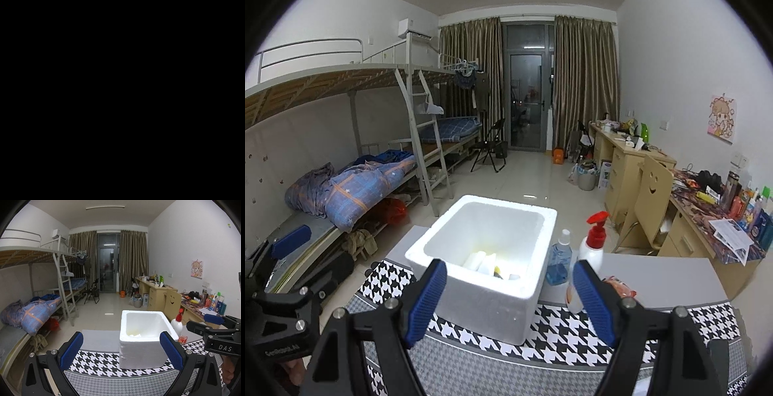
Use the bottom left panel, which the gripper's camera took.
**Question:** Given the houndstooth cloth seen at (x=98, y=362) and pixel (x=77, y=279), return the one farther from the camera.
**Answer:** pixel (x=77, y=279)

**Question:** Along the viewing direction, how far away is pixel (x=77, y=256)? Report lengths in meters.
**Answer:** 2.23 m

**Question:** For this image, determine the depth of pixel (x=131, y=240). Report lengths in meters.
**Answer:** 3.05 m

